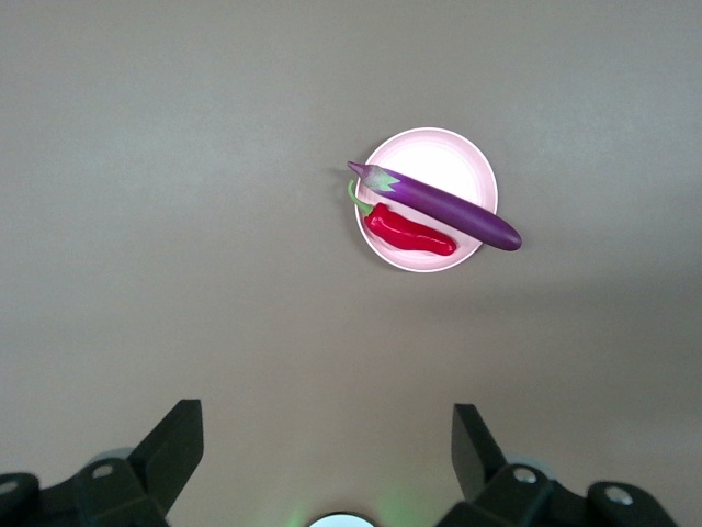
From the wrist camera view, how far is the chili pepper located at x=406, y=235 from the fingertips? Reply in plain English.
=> Distance from the claw tips to the chili pepper located at x=406, y=235 is estimated at 43.8 centimeters.
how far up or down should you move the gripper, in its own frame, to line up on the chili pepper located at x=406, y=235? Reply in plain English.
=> The TCP, moving up or down in the gripper's frame to center on the chili pepper located at x=406, y=235, needs to go 7.0 centimeters up.
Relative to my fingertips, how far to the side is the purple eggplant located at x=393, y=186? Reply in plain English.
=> The lateral offset of the purple eggplant from the gripper fingertips is 6.0 centimeters right.
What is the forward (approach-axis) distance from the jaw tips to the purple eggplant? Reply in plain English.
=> The forward offset of the purple eggplant from the gripper's fingertips along the gripper's pointing direction is 40.3 centimeters.
